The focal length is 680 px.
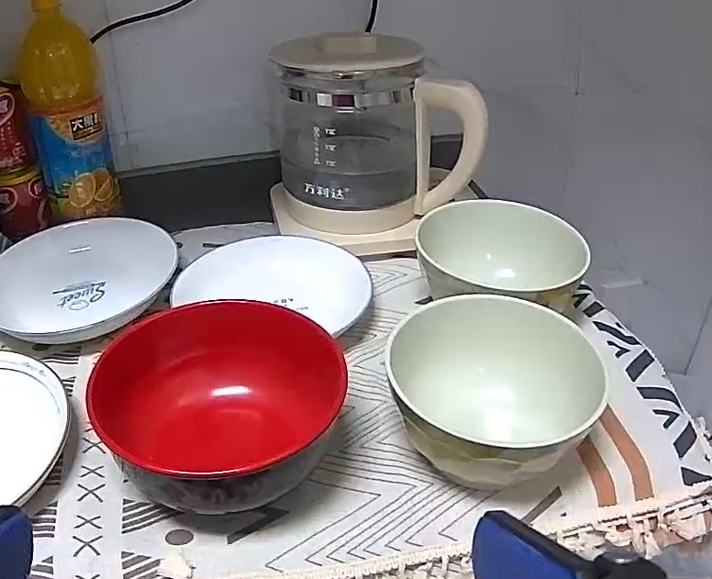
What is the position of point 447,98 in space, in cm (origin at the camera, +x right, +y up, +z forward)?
(9.0, 18.3, 63.5)

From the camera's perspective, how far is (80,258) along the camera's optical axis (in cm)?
67.9

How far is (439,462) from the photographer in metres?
0.434

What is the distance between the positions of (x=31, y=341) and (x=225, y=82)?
378 millimetres

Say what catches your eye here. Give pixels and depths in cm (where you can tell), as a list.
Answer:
- glass kettle (355,138)
- red bowl (216,401): 49.7 cm
- patterned cloth (323,525): 43.3 cm

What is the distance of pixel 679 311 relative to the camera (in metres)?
1.194

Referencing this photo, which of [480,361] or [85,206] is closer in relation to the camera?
[480,361]

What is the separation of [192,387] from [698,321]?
1085mm

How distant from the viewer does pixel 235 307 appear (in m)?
0.500

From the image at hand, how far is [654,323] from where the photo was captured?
119.1 centimetres

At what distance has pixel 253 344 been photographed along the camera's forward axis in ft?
1.652

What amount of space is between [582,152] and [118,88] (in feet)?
2.099

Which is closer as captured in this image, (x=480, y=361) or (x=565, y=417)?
(x=565, y=417)

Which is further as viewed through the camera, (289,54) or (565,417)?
(289,54)

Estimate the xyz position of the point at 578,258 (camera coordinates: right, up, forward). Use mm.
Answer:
(199, 30, 587)

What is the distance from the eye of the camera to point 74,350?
0.578 meters

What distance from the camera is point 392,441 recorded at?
491mm

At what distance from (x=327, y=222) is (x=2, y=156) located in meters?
0.366
